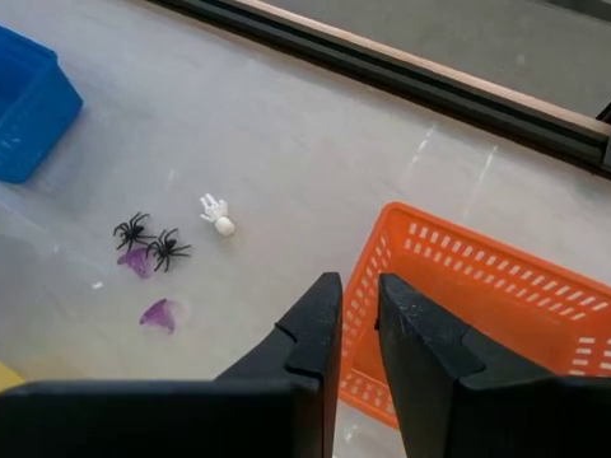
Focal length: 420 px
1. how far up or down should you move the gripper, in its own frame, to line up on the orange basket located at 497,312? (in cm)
Down by 9.2 cm.
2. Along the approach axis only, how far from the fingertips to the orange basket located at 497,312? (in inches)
5.4 in.
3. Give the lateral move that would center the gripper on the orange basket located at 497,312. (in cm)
Right by 9.9 cm.
